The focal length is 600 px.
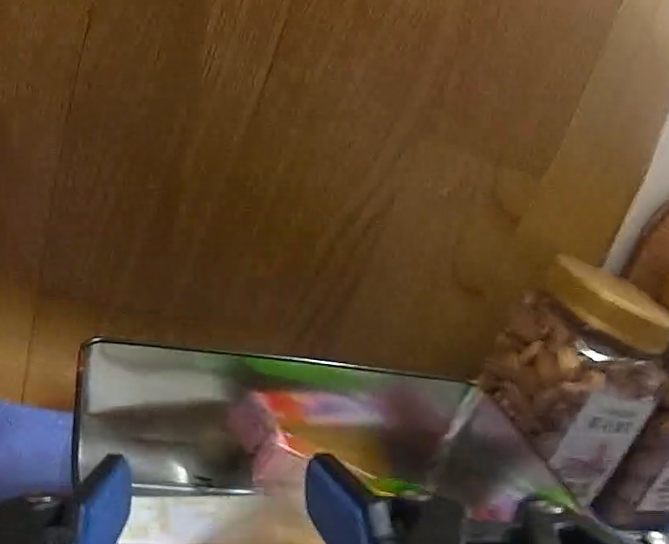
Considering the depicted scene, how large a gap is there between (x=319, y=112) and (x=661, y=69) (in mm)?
229

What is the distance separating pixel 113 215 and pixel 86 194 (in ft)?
0.06

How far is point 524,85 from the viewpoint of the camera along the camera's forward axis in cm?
30.9

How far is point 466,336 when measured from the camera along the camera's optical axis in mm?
390

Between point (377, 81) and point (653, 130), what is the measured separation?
0.20m

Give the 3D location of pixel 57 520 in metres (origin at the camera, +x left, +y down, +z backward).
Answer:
(0.045, 0.041, -0.086)

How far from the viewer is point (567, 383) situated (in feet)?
1.01

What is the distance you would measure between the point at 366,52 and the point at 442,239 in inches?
4.67

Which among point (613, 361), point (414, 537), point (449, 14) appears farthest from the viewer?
point (613, 361)

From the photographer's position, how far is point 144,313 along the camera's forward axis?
0.32 m

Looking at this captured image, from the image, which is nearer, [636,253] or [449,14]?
[449,14]

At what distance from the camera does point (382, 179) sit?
1.039ft

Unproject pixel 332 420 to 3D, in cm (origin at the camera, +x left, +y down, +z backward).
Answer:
(0.0, 6.9, -27.9)

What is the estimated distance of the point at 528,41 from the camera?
0.971ft

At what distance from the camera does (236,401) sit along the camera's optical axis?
25.4cm

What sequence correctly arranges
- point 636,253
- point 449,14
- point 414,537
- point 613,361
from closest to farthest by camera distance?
1. point 414,537
2. point 449,14
3. point 613,361
4. point 636,253

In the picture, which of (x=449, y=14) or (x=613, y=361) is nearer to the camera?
(x=449, y=14)

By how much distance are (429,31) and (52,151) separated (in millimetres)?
193

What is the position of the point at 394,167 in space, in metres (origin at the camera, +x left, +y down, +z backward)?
(-0.032, -0.055, -0.315)

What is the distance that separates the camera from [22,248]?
0.911 feet

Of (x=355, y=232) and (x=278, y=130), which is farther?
(x=355, y=232)

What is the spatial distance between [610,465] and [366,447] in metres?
0.17

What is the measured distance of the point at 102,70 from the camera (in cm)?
25.2
